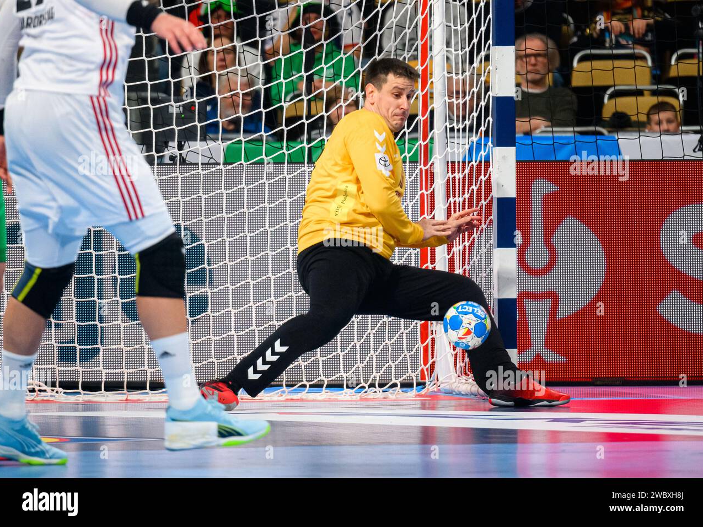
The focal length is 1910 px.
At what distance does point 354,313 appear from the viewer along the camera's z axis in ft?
26.5

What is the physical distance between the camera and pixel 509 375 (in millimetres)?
8765

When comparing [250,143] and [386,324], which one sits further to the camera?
[250,143]

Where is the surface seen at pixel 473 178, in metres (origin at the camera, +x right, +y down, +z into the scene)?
(0.69, -0.48, 10.87)

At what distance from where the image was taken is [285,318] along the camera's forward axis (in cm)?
1139

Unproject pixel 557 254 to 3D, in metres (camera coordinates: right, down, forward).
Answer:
(1.25, -0.05, 11.58)

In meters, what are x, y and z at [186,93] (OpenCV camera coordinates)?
(-1.13, -1.16, 13.00)

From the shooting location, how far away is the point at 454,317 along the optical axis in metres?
8.37

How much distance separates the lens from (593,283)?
456 inches

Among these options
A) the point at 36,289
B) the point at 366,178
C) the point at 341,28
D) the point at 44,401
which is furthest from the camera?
the point at 341,28

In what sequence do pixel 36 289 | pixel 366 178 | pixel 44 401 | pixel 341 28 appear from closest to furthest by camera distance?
pixel 36 289
pixel 366 178
pixel 44 401
pixel 341 28

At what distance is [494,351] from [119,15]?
4026 mm

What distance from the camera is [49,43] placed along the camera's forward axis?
515 cm

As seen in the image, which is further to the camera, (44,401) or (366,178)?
(44,401)

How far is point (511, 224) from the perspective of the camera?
9.66 metres

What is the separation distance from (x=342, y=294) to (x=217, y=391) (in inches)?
28.1

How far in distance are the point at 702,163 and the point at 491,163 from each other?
2.07m

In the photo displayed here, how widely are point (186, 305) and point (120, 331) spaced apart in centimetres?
43

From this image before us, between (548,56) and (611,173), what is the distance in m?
4.32

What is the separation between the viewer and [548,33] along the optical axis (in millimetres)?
16343

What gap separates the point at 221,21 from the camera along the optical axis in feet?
41.2

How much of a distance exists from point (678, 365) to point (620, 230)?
0.91 metres

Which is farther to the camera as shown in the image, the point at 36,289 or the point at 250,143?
the point at 250,143
